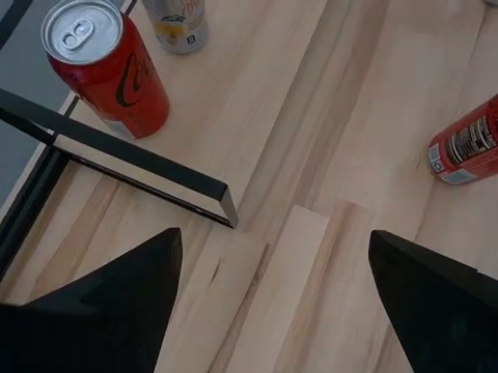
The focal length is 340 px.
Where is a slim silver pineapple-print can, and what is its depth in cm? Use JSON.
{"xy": [174, 22], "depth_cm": 30.6}
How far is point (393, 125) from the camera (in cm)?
39.0
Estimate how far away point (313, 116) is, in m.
0.391
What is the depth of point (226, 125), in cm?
33.9
